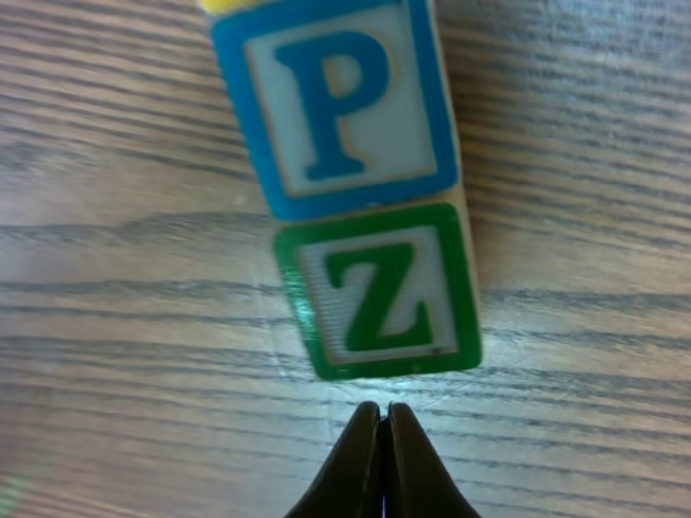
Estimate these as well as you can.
(1) Looking at the picture, what's the actual width of the green block in mm? Digits only.
Solution: 30
(2) What's the depth to the green block in mm? Digits only.
Solution: 74
